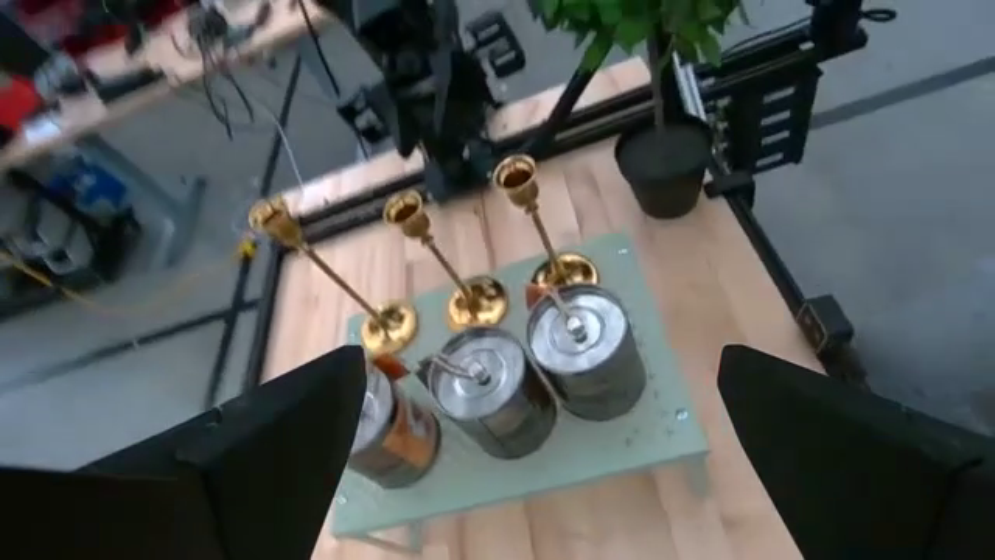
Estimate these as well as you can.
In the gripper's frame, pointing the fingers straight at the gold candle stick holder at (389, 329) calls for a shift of 12.8 cm left and 16.7 cm down.
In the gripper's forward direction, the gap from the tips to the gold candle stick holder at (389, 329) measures 38.0 cm.
